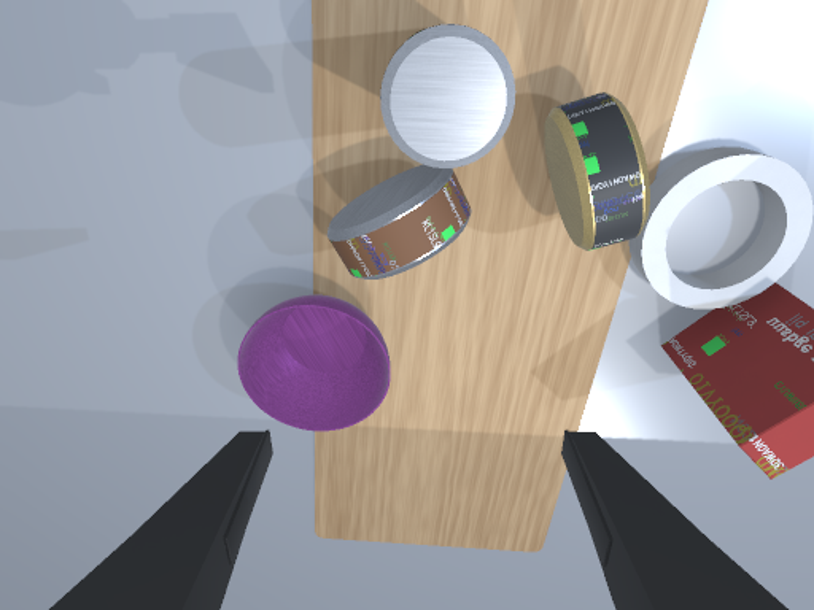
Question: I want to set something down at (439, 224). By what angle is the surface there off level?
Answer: 36°

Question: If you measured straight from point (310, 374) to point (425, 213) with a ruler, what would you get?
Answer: 195 millimetres

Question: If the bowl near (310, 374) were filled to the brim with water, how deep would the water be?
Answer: 46 millimetres

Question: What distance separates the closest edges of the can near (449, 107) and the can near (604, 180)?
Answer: 39 millimetres

